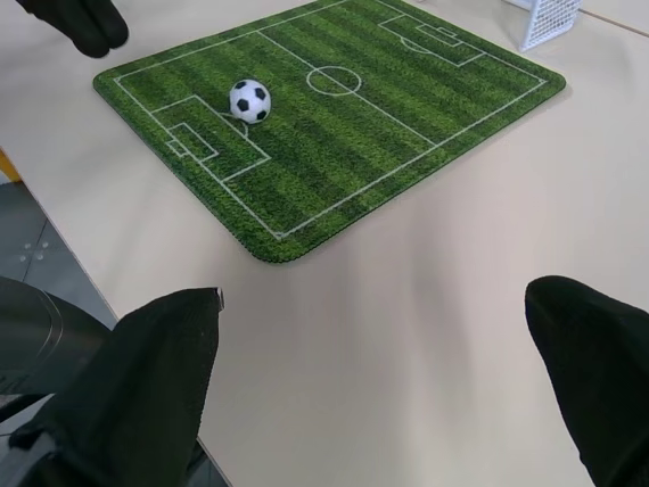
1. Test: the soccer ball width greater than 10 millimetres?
Yes.
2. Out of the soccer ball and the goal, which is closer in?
The soccer ball is in front.
